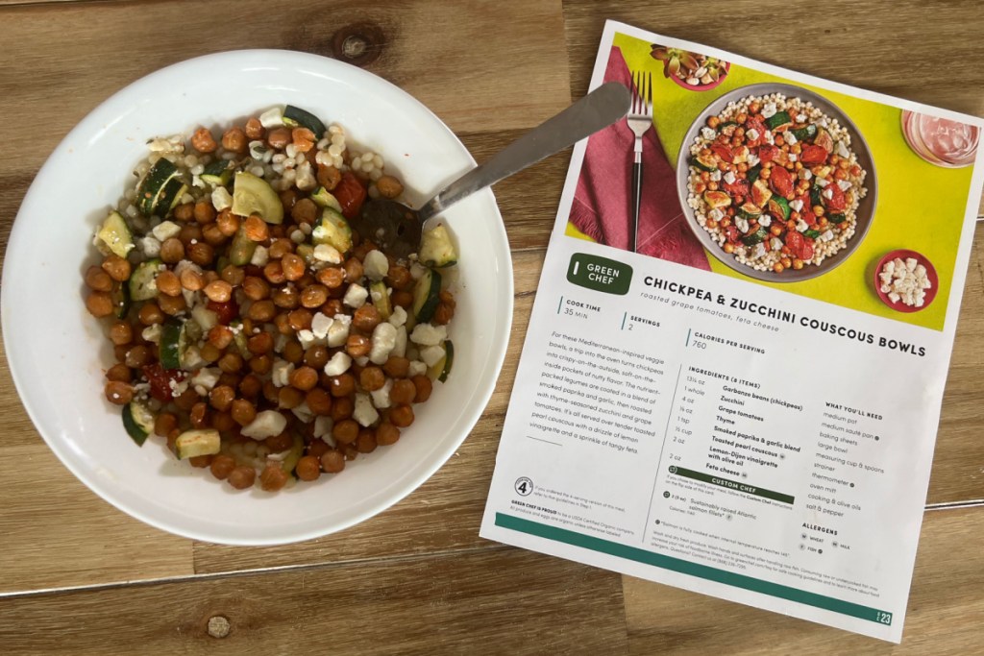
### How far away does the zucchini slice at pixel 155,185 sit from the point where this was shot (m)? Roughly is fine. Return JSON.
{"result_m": 0.43}

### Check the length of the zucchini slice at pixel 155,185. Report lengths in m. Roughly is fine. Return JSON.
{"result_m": 0.03}

